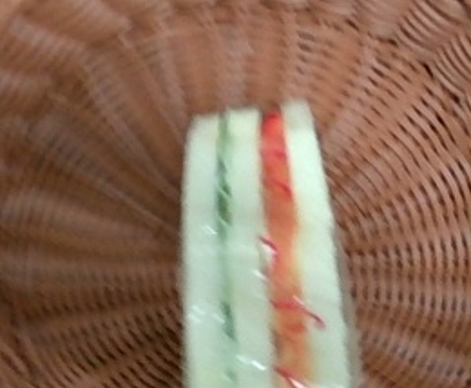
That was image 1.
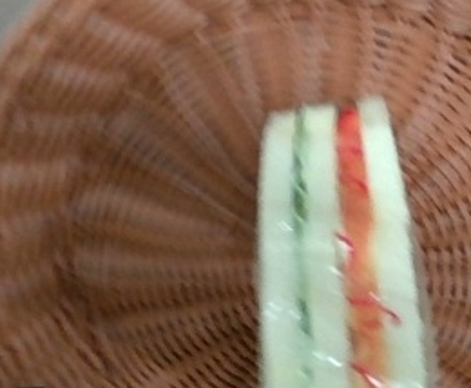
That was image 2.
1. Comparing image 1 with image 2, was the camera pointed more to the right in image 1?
Yes.
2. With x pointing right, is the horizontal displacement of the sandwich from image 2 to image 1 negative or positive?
Negative.
